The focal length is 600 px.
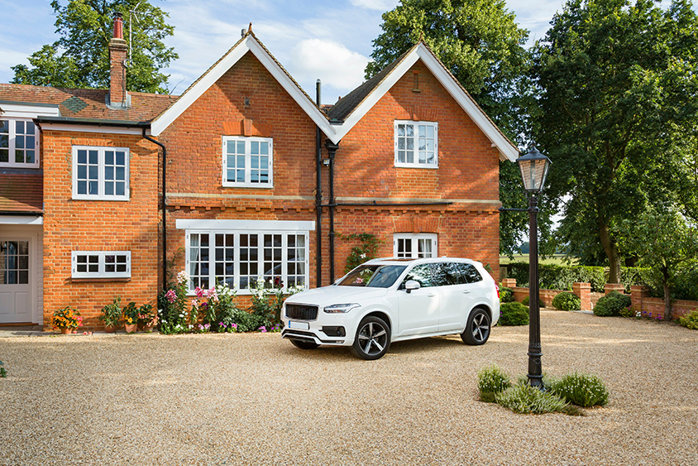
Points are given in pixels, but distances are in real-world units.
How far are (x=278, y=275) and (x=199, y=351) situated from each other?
14.8 ft

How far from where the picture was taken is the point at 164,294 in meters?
14.9

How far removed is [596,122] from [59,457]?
25.2 m

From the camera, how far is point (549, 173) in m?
25.4

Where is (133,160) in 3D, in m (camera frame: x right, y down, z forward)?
(-5.44, -1.82, 14.85)

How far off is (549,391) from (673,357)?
188 inches

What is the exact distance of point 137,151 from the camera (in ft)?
48.9

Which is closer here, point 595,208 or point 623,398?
point 623,398

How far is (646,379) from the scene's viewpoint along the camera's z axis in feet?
30.5

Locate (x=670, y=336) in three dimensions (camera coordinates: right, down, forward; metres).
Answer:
(7.46, 2.40, 14.25)

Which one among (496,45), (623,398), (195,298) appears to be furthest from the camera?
(496,45)

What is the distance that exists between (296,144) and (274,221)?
220 centimetres

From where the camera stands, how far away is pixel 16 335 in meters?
13.6

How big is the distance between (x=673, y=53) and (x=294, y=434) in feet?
84.9

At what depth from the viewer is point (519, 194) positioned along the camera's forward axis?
81.0 ft

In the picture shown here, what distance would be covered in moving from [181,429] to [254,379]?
8.53 feet

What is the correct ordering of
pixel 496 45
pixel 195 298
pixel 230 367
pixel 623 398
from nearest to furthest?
pixel 623 398, pixel 230 367, pixel 195 298, pixel 496 45

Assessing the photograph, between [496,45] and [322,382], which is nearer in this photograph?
[322,382]

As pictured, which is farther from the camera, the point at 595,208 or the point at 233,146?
the point at 595,208

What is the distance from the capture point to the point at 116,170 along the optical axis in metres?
14.8

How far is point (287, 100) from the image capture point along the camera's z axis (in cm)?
1617

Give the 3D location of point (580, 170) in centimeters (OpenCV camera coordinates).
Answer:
(969, -260, 2537)

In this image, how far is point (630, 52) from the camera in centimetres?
2556
